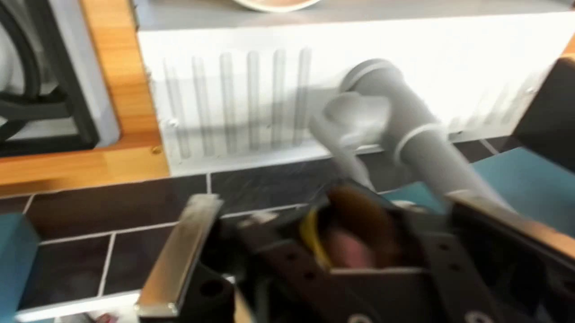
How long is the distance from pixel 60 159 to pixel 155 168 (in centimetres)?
6.5

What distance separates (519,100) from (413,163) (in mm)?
182

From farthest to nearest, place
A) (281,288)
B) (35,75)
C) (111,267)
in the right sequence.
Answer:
1. (111,267)
2. (35,75)
3. (281,288)

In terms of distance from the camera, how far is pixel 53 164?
0.244 meters

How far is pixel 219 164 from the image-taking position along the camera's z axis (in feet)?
0.894

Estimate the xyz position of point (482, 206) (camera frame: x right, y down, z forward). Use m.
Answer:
(0.071, 0.016, 0.120)

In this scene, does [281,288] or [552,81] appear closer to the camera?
[281,288]

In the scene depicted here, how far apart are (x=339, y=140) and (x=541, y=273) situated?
11.4 centimetres

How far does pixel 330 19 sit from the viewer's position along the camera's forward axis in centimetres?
22.4

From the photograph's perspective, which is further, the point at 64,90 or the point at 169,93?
the point at 169,93

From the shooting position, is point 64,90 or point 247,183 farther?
point 247,183

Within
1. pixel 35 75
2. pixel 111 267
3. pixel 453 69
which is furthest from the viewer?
pixel 453 69

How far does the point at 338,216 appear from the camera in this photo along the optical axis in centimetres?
13.7

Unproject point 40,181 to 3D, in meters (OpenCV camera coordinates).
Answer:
(-0.188, 0.015, 0.252)

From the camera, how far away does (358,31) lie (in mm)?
226

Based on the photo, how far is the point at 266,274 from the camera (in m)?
0.089

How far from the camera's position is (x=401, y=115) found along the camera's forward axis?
20.1 centimetres

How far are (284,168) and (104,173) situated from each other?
14.3 centimetres

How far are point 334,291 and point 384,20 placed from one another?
20.3 cm

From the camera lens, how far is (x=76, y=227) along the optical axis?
23.9cm

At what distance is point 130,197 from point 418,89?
244 millimetres

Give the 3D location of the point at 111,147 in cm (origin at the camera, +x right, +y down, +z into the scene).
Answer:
(-12.9, -1.1, 24.3)

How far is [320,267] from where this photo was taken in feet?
0.284
